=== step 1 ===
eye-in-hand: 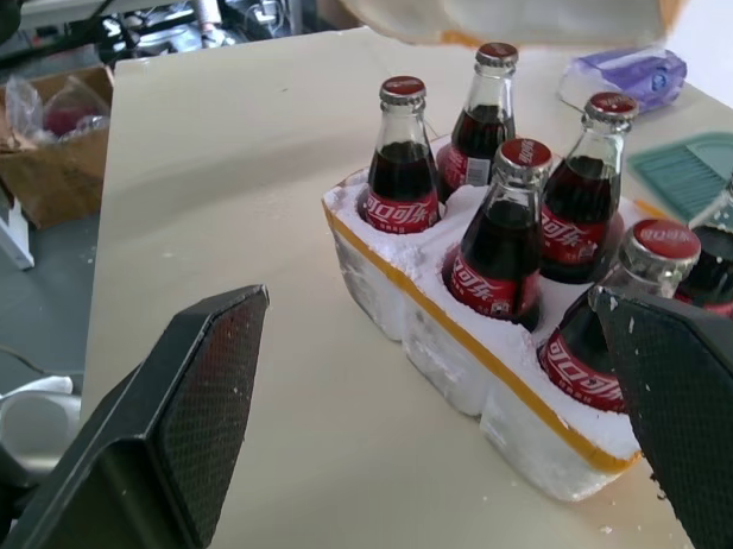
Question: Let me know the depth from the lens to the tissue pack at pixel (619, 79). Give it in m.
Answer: 0.588

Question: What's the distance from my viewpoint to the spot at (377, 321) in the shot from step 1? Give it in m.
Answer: 0.368

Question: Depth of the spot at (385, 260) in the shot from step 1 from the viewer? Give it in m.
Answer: 0.295

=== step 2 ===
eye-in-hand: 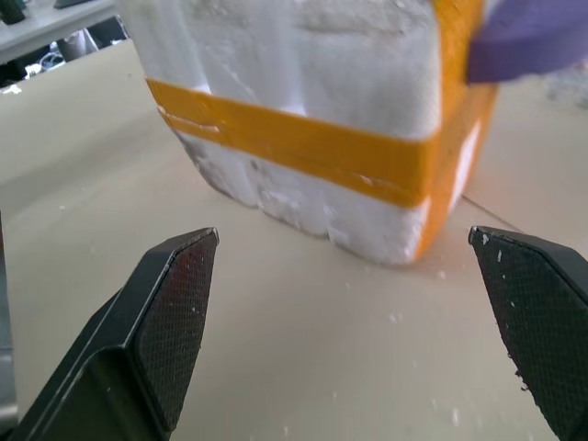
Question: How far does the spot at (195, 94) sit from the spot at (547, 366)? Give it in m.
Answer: 0.249

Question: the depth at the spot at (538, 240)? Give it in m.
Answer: 0.081

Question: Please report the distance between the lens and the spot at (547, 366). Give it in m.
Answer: 0.069

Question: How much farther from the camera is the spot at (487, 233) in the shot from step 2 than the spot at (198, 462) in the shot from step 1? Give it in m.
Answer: 0.029

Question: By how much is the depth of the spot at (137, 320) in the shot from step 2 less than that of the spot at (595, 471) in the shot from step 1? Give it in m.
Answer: 0.158

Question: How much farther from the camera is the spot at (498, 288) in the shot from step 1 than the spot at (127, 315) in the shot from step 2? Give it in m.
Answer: 0.200

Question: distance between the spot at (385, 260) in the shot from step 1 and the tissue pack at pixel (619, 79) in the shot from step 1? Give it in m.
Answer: 0.486

